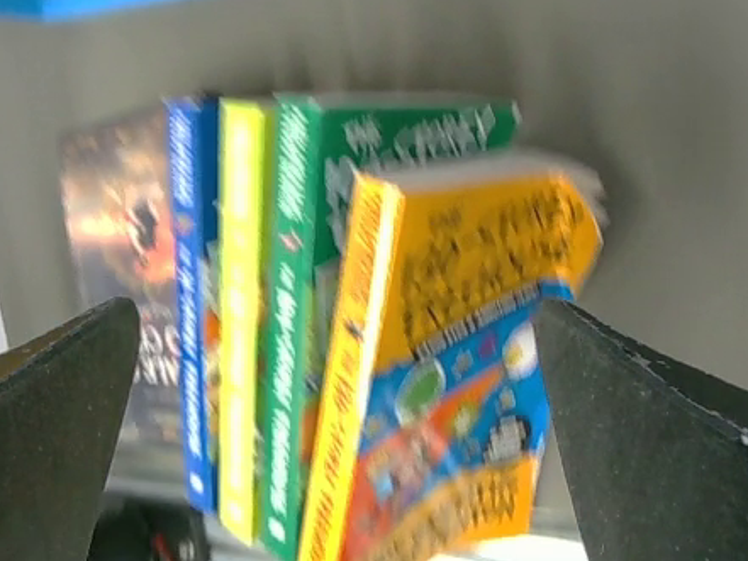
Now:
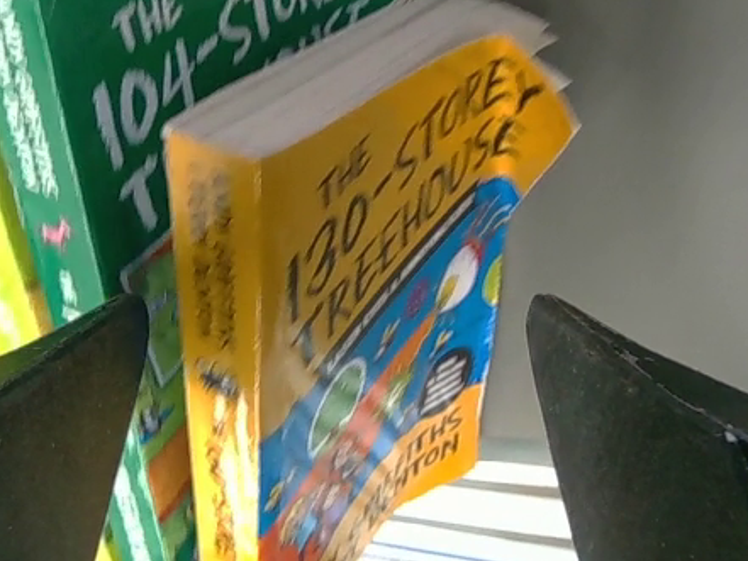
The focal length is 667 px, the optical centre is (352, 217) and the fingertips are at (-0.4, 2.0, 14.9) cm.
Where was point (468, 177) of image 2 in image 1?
[534, 270]
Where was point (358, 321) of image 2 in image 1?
[442, 330]
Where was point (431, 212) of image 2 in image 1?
[503, 282]
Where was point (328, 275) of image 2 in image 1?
[427, 282]
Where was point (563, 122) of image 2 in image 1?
[594, 240]
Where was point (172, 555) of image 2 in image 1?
[300, 497]
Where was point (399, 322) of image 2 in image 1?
[470, 355]
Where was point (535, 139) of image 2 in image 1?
[579, 255]
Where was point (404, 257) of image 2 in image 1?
[478, 302]
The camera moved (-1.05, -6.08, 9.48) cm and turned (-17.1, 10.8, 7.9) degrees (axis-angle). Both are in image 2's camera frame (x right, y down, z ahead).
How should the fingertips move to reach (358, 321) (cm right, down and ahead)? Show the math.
In image 1: (442, 330)
Lens distortion: small
Without the rotation = (442, 330) rotated by (17.1, -10.8, -7.9) degrees = (316, 125)
Parallax in y = 125 - 321 = -196 px
Pixels from centre = 125 - 217 = -92 px
Depth = (focal length × move down - pixels from centre × move ahead) / parallax = (667 × (-6.08) - (-92) × 9.48) / (-196) = (-4055.36 - (-872.16)) / (-196) = -3183.2 / (-196) = 16.2 cm
Right of the camera = (x - centre x) × depth / focal length = (358 - 352) × 16.2 / 667 = 0.1 cm
Down from the camera = (y - centre y) × depth / focal length = (321 - 217) × 16.2 / 667 = 2.5 cm
Offset = (right, down, depth) - fingertips = (0.1, 2.5, 16.2) - (-0.4, 2.0, 14.9) = (0.5, 0.5, 1.3) cm
If I closed now, would that point be between the fingertips? maybe
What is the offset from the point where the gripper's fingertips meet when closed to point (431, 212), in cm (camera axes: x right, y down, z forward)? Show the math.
In image 1: (503, 282)
Lens distortion: small
Without the rotation = (503, 282) rotated by (17.1, -10.8, -7.9) degrees = (369, 69)
Parallax in y = 69 - 212 = -143 px
Pixels from centre = 69 - 217 = -148 px
Depth = (focal length × move down - pixels from centre × move ahead) / parallax = (667 × (-6.08) - (-148) × 9.48) / (-143) = (-4055.36 - (-1403.04)) / (-143) = -2652.32 / (-143) = 18.5 cm
Right of the camera = (x - centre x) × depth / focal length = (431 - 352) × 18.5 / 667 = 2.2 cm
Down from the camera = (y - centre y) × depth / focal length = (212 - 217) × 18.5 / 667 = -0.1 cm
Offset = (right, down, depth) - fingertips = (2.2, -0.1, 18.5) - (-0.4, 2.0, 14.9) = (2.6, -2.1, 3.6) cm
If I closed now, would that point be between the fingertips? no
